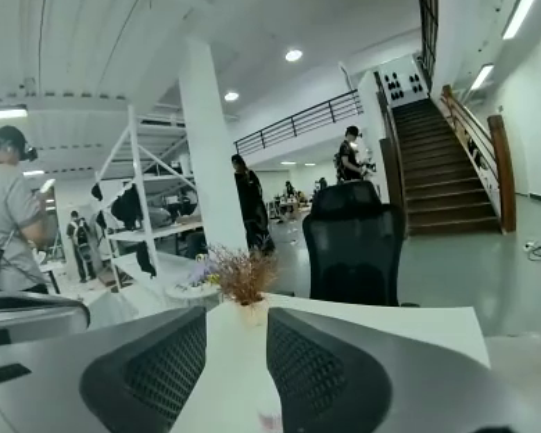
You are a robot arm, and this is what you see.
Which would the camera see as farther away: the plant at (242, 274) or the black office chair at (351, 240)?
the black office chair
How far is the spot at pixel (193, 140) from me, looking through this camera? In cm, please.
148.0 centimeters
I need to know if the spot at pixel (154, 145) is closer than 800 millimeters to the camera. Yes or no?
no
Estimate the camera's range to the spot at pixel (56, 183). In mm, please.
3253 millimeters
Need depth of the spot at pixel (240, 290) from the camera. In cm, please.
55.3 centimeters
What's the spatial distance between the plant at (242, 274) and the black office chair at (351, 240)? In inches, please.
26.0 inches
